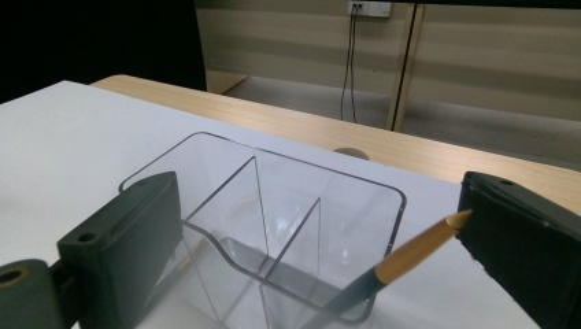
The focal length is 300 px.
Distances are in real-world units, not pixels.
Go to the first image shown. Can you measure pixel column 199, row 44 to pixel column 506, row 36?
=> 122.9 centimetres.
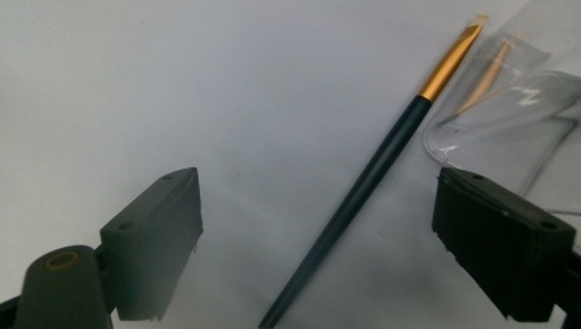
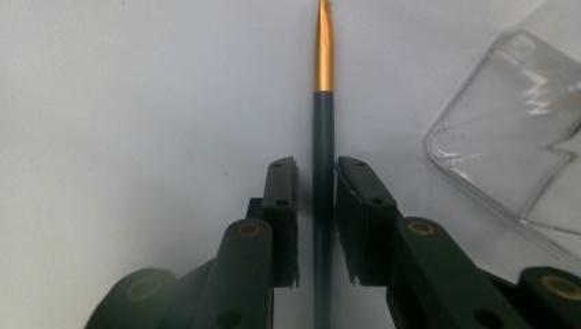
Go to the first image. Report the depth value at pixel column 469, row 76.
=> 122.4 centimetres.
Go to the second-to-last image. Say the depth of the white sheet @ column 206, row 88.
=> 12.8 centimetres.
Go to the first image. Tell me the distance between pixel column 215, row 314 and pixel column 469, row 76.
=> 138.2 centimetres.
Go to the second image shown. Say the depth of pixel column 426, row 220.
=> 11.5 centimetres.
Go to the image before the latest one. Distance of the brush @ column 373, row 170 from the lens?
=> 11.5 centimetres.
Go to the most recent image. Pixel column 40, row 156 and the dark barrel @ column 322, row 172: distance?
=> 11.4 centimetres.
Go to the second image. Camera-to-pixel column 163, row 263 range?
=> 6.8 centimetres.
